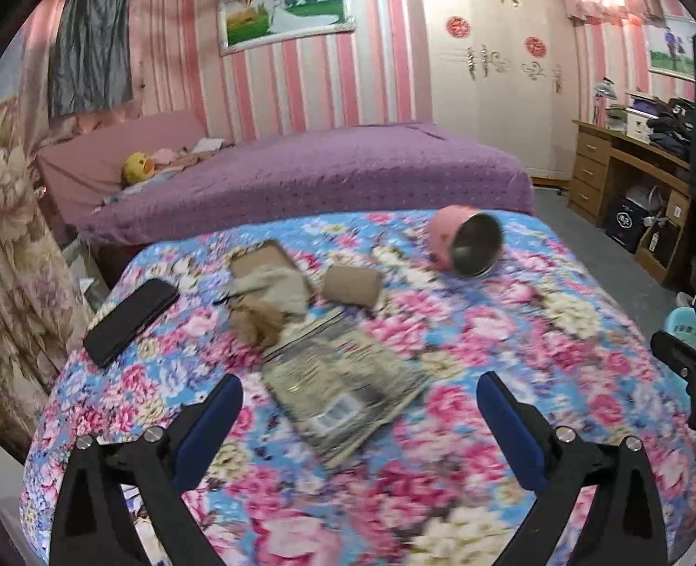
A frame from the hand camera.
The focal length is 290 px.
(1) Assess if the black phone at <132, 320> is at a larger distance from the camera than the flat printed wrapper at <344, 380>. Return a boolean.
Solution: True
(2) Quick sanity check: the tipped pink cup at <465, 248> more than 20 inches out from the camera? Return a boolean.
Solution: False
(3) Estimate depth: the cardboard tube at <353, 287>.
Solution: Somewhere near 11.0 inches.
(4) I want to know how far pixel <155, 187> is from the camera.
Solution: Pixel <155, 187> sits about 49.3 inches away.
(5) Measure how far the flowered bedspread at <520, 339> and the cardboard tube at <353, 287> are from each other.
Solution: Looks like 6.6 inches.
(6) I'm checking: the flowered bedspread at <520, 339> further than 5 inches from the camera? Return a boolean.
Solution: True
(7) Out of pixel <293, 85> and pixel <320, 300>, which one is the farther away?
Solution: Pixel <293, 85> lies farther out.
